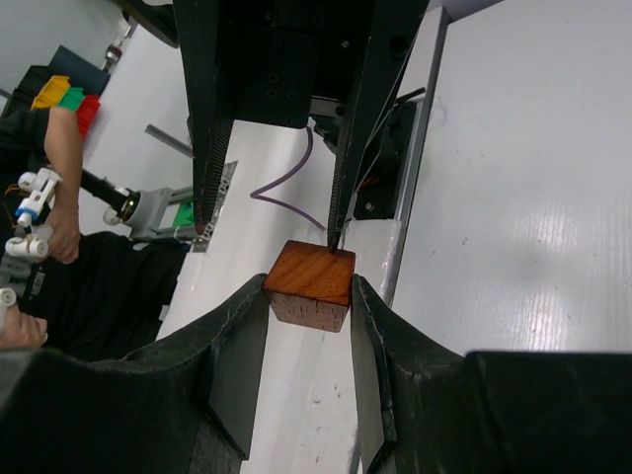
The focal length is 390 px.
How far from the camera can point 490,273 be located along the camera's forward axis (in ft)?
1.402

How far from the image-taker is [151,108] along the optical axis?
7.204 feet

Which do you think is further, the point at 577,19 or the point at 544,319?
the point at 577,19

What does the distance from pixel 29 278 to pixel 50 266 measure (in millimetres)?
56

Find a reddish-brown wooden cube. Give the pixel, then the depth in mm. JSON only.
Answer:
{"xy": [311, 285], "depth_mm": 130}

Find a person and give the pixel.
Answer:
(39,237)

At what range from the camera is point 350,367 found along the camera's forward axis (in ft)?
1.620

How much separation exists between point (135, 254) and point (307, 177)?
25.37 inches

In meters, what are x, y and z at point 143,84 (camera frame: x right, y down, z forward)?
(-1.018, -0.849, 2.174)

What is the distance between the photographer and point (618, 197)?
0.371 metres

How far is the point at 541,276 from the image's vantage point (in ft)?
1.279

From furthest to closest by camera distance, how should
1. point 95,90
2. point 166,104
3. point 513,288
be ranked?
point 166,104
point 95,90
point 513,288

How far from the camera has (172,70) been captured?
2.291 metres

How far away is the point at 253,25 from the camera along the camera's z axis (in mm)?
166

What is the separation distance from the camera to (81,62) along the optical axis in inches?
78.74

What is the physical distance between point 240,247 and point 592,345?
2.041 ft

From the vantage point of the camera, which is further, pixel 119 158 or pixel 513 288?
pixel 119 158

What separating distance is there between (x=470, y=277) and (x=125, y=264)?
0.982 m

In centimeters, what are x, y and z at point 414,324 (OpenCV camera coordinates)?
(10.8, 10.7, 46.5)
